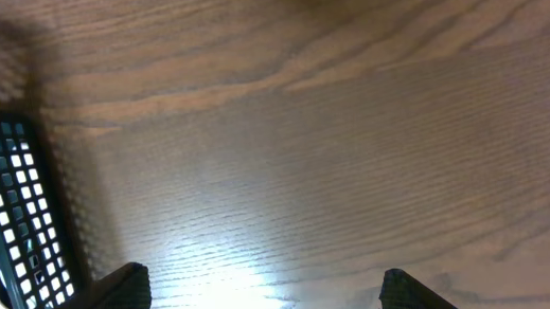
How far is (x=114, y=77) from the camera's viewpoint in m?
0.279

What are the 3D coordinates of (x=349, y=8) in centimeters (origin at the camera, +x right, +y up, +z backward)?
(5.8, 11.5, -27.7)

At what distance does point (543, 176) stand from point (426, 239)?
108 millimetres

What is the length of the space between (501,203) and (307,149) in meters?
0.169

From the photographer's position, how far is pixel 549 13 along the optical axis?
279 millimetres

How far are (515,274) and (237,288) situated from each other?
0.240 metres

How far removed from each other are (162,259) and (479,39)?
1.044 ft

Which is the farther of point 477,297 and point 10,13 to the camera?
point 477,297

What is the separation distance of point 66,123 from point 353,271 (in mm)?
274

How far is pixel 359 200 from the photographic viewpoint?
290mm

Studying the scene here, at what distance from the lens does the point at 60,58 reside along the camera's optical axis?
27.7cm

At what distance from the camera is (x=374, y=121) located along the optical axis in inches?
11.20

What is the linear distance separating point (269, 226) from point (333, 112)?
109 millimetres

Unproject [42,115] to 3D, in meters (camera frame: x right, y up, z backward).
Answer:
(-0.194, 0.032, -0.281)

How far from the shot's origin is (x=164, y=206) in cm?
28.9

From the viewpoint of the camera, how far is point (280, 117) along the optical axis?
283 mm

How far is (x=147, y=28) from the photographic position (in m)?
0.276

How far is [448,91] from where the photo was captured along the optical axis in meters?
0.283

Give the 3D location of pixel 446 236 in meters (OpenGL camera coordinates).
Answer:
(0.146, -0.070, -0.294)
